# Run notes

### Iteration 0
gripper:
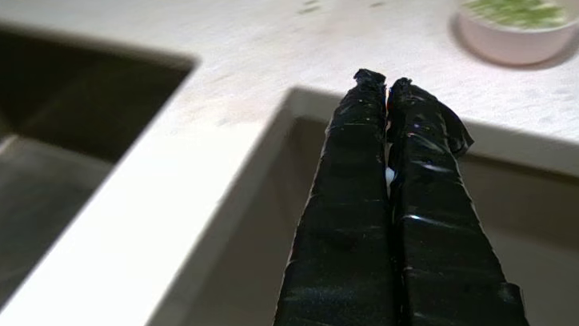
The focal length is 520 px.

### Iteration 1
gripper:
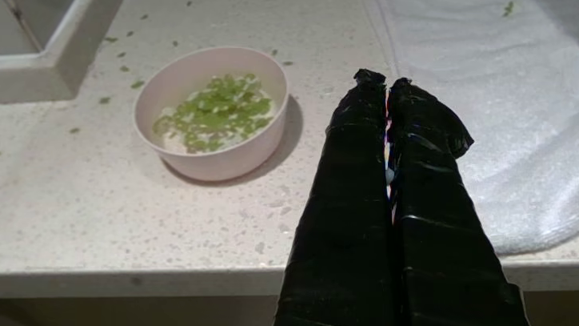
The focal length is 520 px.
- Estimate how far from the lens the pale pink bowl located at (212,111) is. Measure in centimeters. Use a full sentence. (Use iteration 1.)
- The pale pink bowl located at (212,111) has a depth from the camera of 43.5 cm.
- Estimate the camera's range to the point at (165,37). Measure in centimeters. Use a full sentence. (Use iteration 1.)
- The camera is separated from the point at (165,37) by 54.9 cm.

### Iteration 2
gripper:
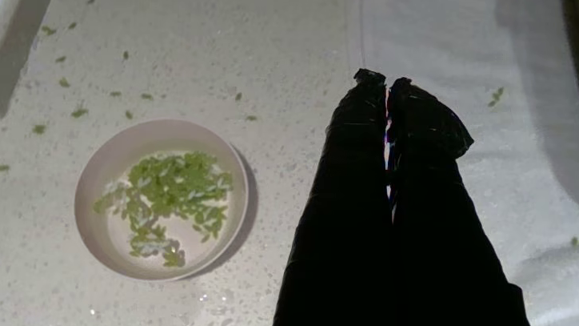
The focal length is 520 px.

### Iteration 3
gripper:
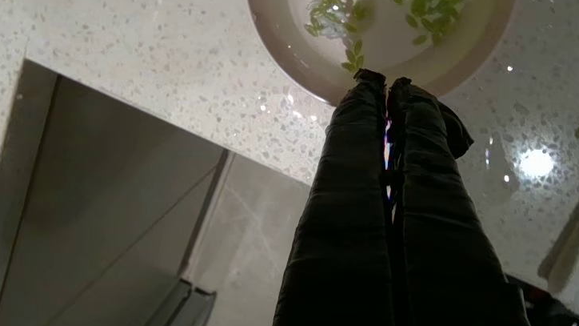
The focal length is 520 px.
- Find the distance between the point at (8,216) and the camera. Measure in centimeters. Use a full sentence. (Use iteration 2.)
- The point at (8,216) lies at roughly 42.0 cm from the camera.
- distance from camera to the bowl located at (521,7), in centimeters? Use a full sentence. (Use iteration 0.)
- From the lens, the bowl located at (521,7) is about 46.4 cm away.
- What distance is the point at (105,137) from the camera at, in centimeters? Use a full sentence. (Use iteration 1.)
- The point at (105,137) has a depth from the camera of 46.4 cm.
